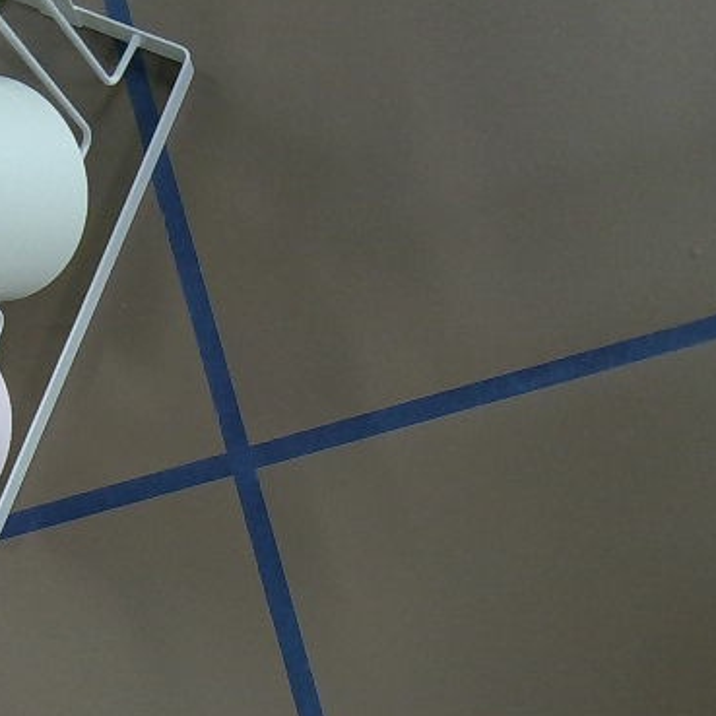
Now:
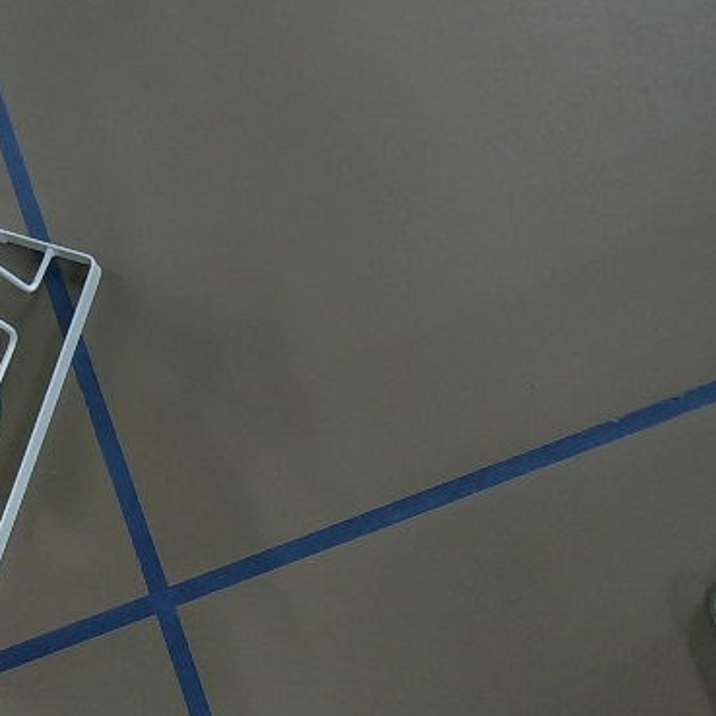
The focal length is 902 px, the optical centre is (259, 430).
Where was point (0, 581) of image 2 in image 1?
[55, 423]
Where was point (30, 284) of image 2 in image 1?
[111, 75]
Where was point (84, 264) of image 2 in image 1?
[174, 60]
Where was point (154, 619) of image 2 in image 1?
[230, 481]
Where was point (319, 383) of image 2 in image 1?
[443, 225]
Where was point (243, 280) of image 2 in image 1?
[363, 96]
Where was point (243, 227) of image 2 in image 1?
[367, 33]
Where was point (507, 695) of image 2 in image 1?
[628, 597]
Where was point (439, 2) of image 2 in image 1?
out of view
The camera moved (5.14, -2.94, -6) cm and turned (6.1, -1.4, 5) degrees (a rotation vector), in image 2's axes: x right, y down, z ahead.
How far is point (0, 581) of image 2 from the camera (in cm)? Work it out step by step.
Match in image 1: (55, 423)
Lens distortion: small
Corrected for the turn = (55, 423) rotated by (-6.1, 1.4, -5) degrees = (81, 536)
Shift in x = 81 - 0 = 81 px
Pixels from centre = 81 - 259 = -178 px
Depth = (focal length * move right - pixels from centre * move ahead) / shift = (902 * 5.14 - (-178) * (-6)) / 81 = (4636.28 - 1068) / 81 = 3568.28 / 81 = 44.1 cm
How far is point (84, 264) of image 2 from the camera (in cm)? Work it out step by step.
Match in image 1: (174, 60)
Lens distortion: small
Corrected for the turn = (174, 60) rotated by (-6.1, 1.4, -5) degrees = (172, 176)
Shift in x = 172 - 84 = 88 px
Pixels from centre = 172 - 259 = -87 px
Depth = (focal length * move right - pixels from centre * move ahead) / shift = (902 * 5.14 - (-87) * (-6)) / 88 = (4636.28 - 522) / 88 = 4114.28 / 88 = 46.8 cm
